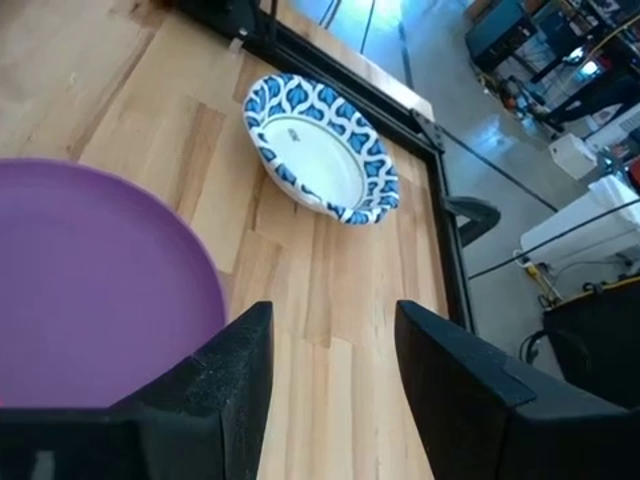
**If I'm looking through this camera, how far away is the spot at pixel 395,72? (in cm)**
295.1

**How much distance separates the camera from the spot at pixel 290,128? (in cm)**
47.3

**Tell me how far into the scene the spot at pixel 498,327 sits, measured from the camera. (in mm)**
2092

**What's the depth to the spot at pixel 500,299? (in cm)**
224.1

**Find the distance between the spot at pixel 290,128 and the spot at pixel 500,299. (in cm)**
205.1

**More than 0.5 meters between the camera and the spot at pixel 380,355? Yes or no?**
no

